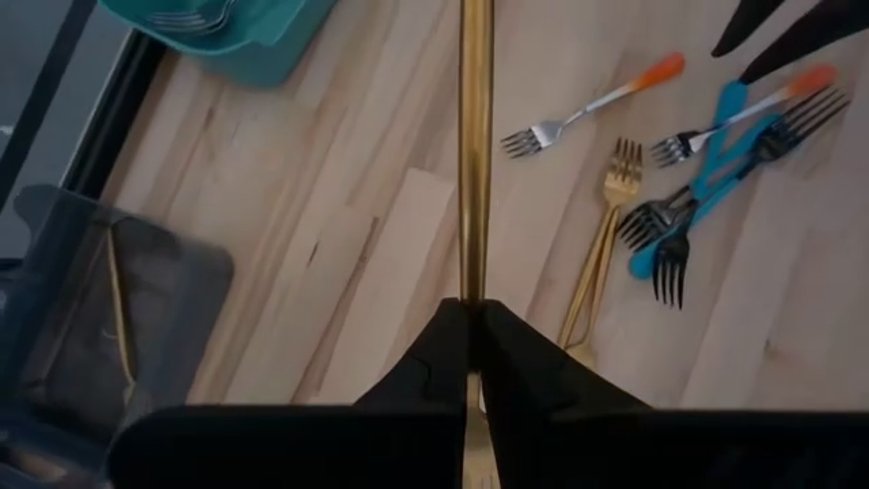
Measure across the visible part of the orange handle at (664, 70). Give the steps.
Physical span ≈ 4.5 cm
Edge pixels: (640, 89), (683, 58)
Apparent span = √((683 - 640)² + (89 - 58)²) = 53 px
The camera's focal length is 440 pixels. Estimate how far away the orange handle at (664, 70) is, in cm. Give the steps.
Distance = focal length · physical span / apparent span = 440 · 4.5 / 53 = 37.4 cm
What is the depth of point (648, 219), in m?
0.36
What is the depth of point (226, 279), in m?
0.37
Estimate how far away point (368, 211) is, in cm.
37.2
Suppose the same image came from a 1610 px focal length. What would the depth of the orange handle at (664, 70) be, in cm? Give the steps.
Distance = focal length · physical span / apparent span = 1610 · 4.5 / 53 = 136.7 cm
